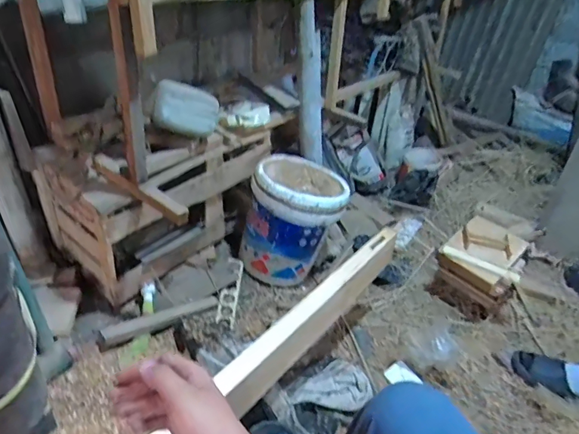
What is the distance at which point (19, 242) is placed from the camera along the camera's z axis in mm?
1175

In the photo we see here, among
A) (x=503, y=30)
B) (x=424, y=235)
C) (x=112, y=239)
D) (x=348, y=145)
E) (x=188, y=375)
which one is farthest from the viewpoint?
(x=503, y=30)

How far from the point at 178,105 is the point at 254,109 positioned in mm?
296

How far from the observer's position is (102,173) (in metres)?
1.07

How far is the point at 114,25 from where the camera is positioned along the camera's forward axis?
2.779ft

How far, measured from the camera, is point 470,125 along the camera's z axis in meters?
2.50

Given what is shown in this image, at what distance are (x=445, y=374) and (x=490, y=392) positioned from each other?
119mm

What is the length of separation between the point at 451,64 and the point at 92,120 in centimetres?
187.9

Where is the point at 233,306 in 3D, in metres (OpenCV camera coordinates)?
(-0.170, 0.270, 1.284)

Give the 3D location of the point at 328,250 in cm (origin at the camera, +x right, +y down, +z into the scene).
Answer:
(13.8, 12.1, 152.4)

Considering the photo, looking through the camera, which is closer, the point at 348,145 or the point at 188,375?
the point at 188,375

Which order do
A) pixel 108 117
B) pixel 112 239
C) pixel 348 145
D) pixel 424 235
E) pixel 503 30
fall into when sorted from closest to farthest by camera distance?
pixel 112 239 < pixel 108 117 < pixel 424 235 < pixel 348 145 < pixel 503 30

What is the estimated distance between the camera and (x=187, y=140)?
1.13 m

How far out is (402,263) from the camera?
5.278 feet

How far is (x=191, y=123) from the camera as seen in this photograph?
1.11 m

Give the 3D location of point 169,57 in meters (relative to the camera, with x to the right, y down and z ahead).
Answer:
(-0.476, -0.636, 1.691)

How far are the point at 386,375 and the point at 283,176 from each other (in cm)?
63.1

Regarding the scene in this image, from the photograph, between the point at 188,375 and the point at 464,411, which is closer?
the point at 188,375

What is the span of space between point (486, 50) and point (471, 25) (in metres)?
0.15

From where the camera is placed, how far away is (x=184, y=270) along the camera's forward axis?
132.0 cm

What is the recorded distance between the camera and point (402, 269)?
62.56 inches

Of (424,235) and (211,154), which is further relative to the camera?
(424,235)

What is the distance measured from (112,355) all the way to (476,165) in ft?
5.95
